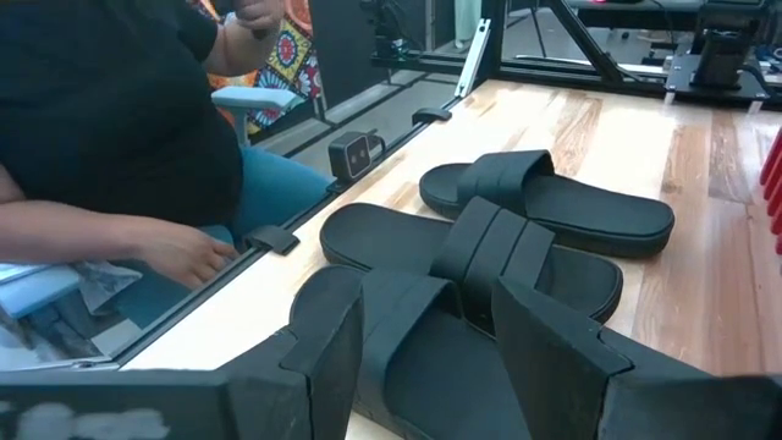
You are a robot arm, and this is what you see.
Scanning the image from left to right, would you reach the black slide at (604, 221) before or after the gripper?
1) after 2) before
Answer: 1) after
If this photo were printed across a two-page spread, which page would the black slide be on, left or right?
1) left 2) right
Answer: 2) right
